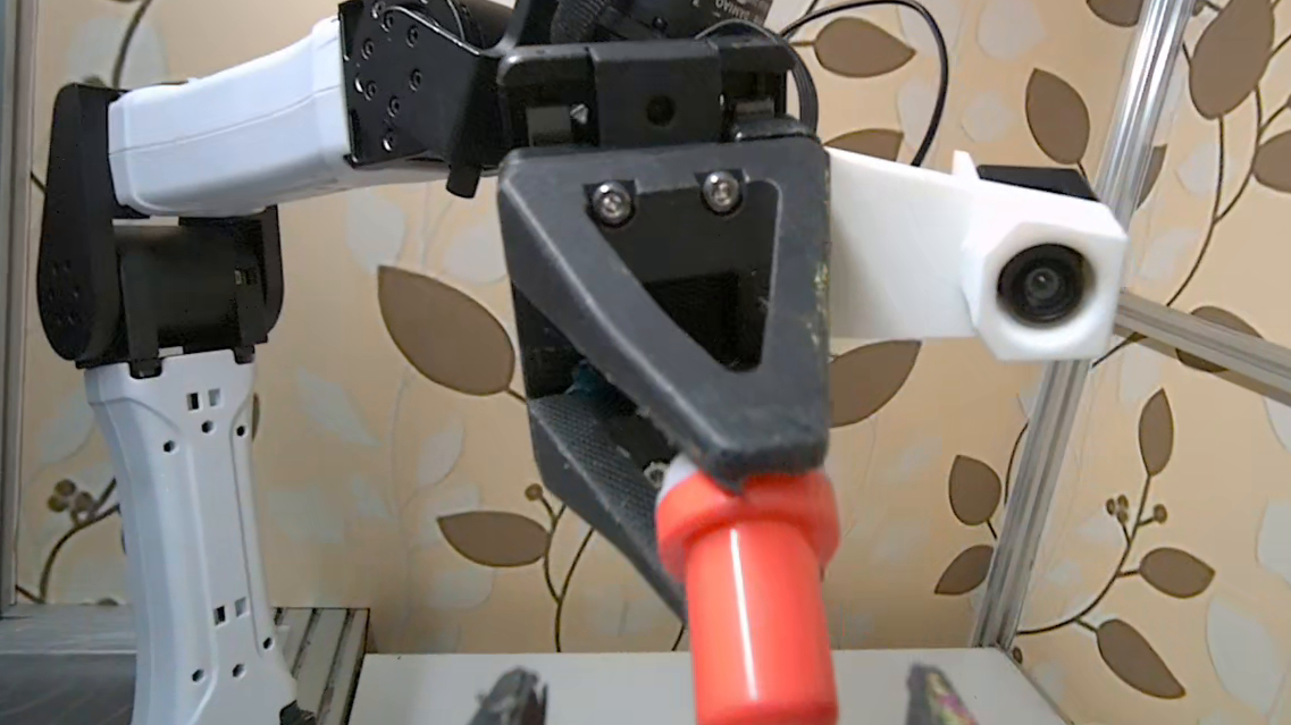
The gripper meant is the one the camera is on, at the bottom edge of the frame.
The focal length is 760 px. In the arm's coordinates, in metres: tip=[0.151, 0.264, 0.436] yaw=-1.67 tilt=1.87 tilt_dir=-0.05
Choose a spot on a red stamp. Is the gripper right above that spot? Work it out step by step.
Red stamp: at (754, 621)
Where the gripper would land: (729, 721)
Gap right in the picture ≈ 0.001 m
Gap up in the picture ≈ 0.001 m
Picture right, in the arm's axes = (cos(yaw), sin(yaw)) = (cos(-1.67), sin(-1.67)) = (-0.099, -0.995)
Picture up, in the arm's axes = (-sin(yaw), cos(yaw)) = (0.995, -0.099)
Move = gap right × picture right + gap up × picture up = 0.001 × (-0.099, -0.995) + 0.001 × (0.995, -0.099) = (0.001, -0.001) m
New position = tip + move = (0.151, 0.264) + (0.001, -0.001) = (0.152, 0.263) m
Distance to move = √(0.001² + (-0.001)²) = 0.001 m
Lined up (within 0.02 m)? 0.001 < 0.02, so yes
